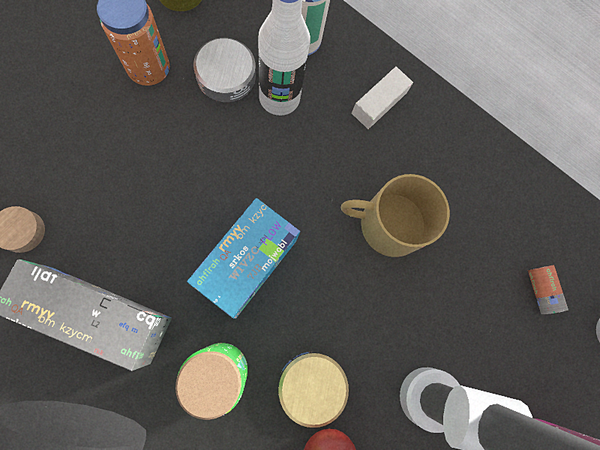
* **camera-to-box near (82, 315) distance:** 483 mm
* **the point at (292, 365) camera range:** 538 mm
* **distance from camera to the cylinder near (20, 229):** 557 mm
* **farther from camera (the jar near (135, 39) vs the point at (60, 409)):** the jar near (135, 39)
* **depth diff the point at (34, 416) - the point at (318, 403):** -211 mm
